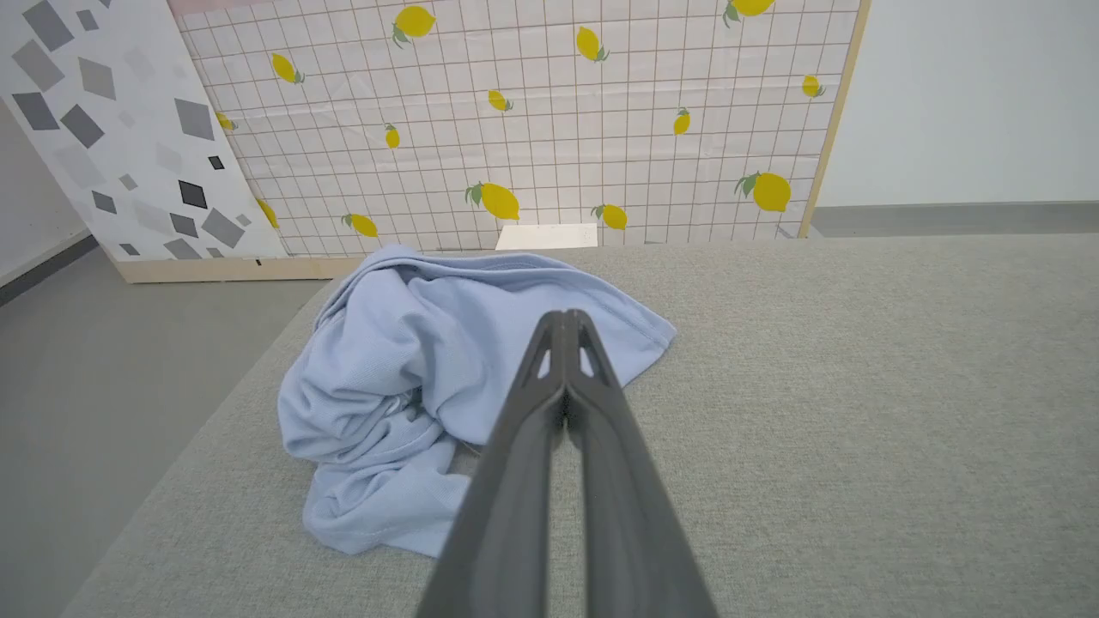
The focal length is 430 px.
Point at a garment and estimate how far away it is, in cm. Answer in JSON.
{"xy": [398, 378], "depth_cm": 22.2}
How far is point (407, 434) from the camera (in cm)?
22.8
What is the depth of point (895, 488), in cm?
20.8
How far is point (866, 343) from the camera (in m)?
0.287
